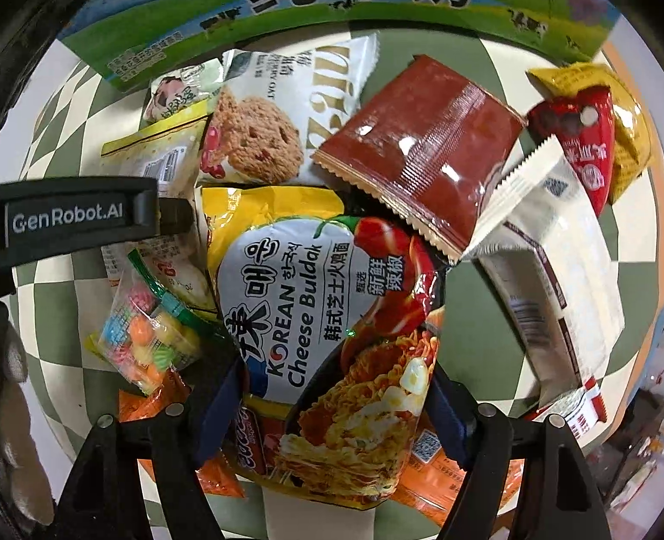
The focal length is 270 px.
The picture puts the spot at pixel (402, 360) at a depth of 3.1 in.
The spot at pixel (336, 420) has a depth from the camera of 3.0 in.
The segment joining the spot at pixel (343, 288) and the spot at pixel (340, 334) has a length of 0.6 in.
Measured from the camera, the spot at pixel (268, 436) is 3.2 in away.
